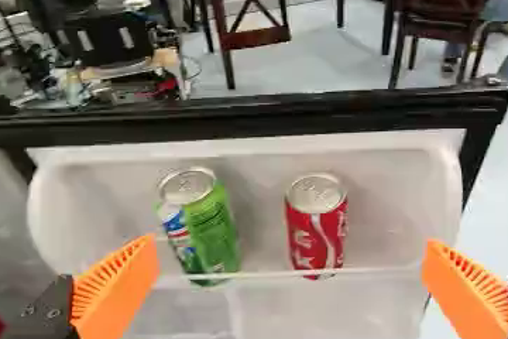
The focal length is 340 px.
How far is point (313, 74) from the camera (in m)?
2.226
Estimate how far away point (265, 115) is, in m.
0.278
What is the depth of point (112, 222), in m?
0.358
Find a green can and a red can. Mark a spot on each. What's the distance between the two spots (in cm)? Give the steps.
Green can: at (194, 212), depth: about 28.5 cm
Red can: at (316, 195), depth: about 29.8 cm
Offset in the image plane: about 10.5 cm
Depth offset = 29.8 - 28.5 = 1.3 cm
Total distance = sqrt(offset in the image plane^2 + depth offset^2) = sqrt(10.5^2 + 1.3^2) = 10.6 cm
